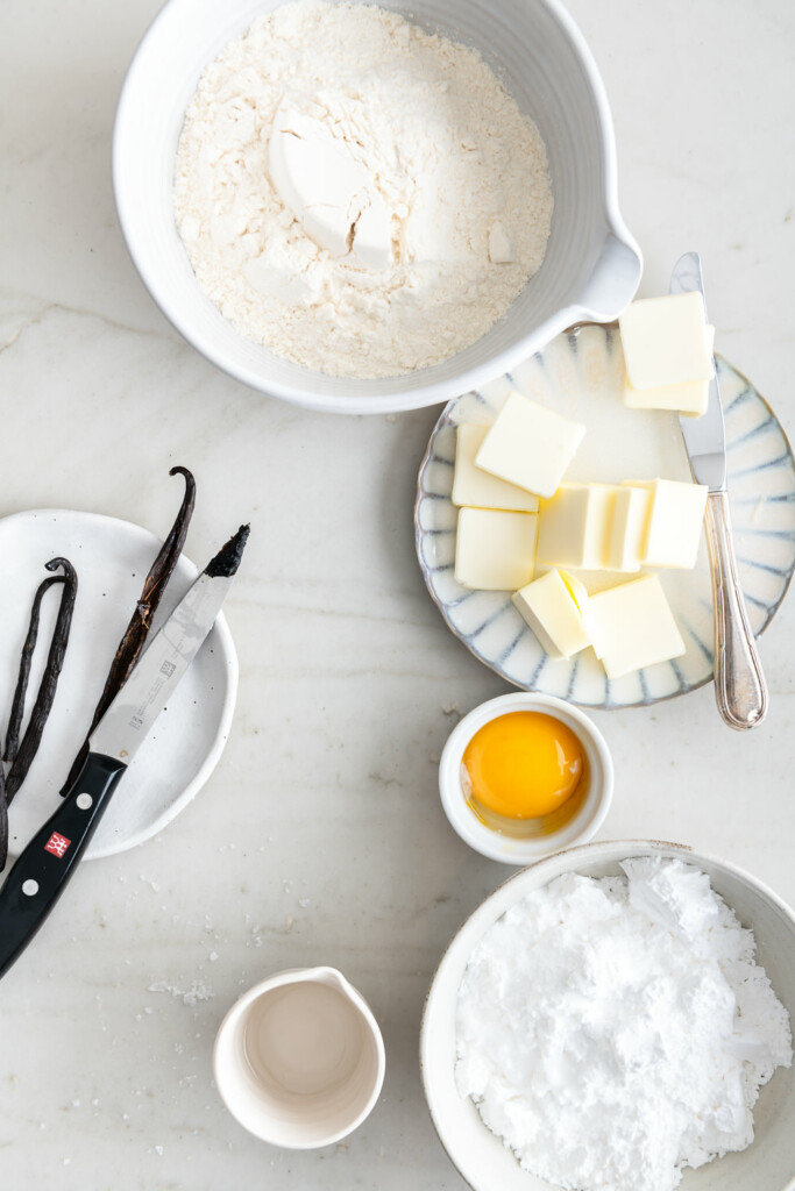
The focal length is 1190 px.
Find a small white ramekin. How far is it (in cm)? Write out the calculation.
Pixel: (529, 843)
Opposite edges: (444, 806), (610, 758)
Size in the image = √((610 - 444)² + (806 - 758)²) = 173 px
Physical size ≈ 6.4 cm
Distance from the camera = focal length × physical size / size in the image = 1190 × 6.4 / 173 = 44.0 cm
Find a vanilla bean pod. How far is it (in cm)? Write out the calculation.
Pixel: (142, 612)
Opposite edges: (63, 793), (194, 482)
Size in the image = √((194 - 63)² + (793 - 482)²) = 337 px
Physical size ≈ 12.4 cm
Distance from the camera = focal length × physical size / size in the image = 1190 × 12.4 / 337 = 43.8 cm
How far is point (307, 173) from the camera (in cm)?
38.9
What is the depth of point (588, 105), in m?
0.40
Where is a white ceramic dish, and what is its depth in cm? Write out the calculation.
Pixel: (300, 1057)
Opposite edges: (289, 1148), (312, 970)
Size in the image = √((312 - 289)² + (1148 - 970)²) = 179 px
Physical size ≈ 6.6 cm
Distance from the camera = focal length × physical size / size in the image = 1190 × 6.6 / 179 = 43.9 cm
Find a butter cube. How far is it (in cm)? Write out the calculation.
Pixel: (530, 446)
Opposite edges: (484, 440), (575, 451)
Size in the image = √((575 - 484)² + (451 - 440)²) = 92 px
Physical size ≈ 3.3 cm
Distance from the camera = focal length × physical size / size in the image = 1190 × 3.3 / 92 = 42.7 cm
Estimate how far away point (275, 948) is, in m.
0.46
